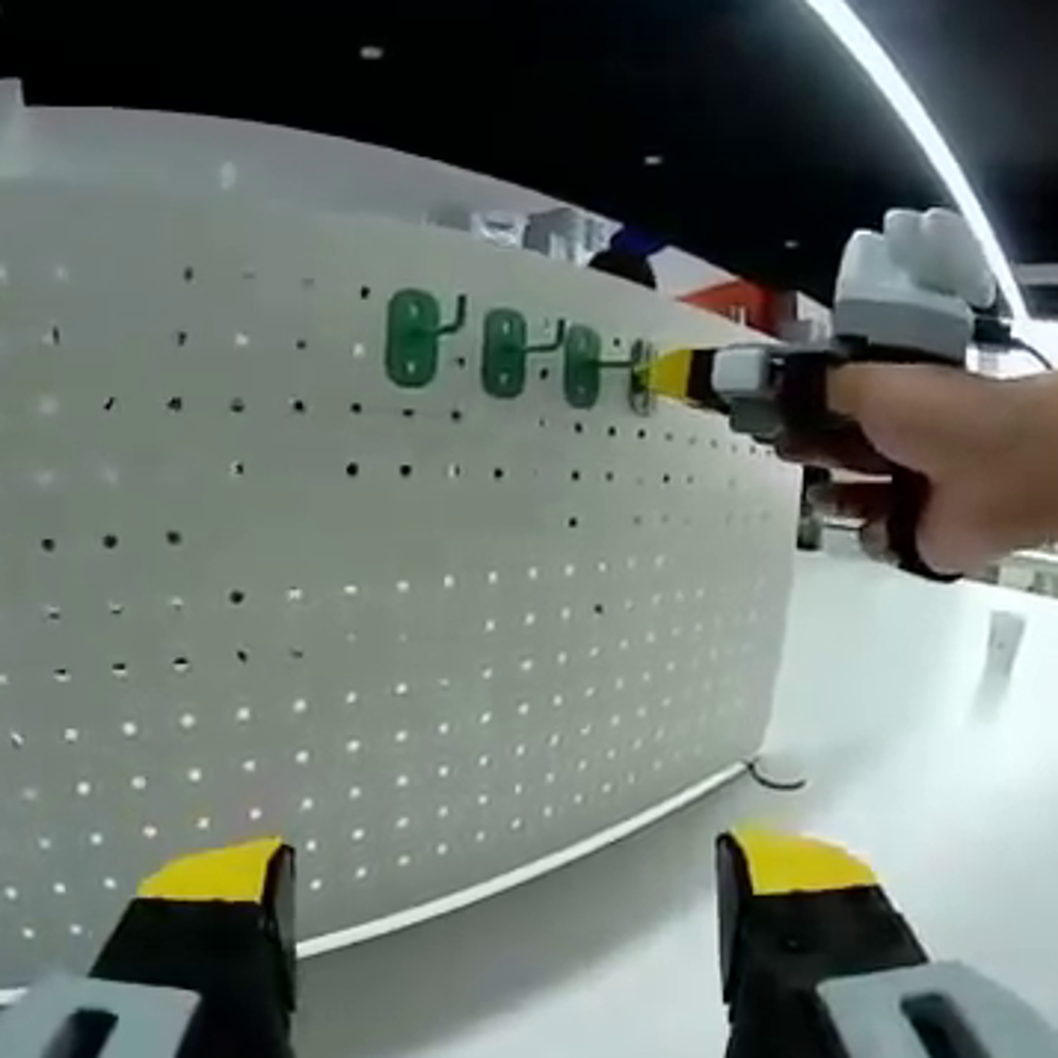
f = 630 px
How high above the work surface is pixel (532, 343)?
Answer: roughly 32 cm
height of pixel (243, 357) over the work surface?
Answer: roughly 30 cm
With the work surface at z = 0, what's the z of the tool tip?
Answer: roughly 20 cm
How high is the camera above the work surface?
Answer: roughly 27 cm
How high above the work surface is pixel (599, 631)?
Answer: roughly 17 cm
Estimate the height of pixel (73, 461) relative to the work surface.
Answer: roughly 26 cm
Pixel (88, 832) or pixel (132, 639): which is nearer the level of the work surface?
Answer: pixel (88, 832)
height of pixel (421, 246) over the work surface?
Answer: roughly 36 cm
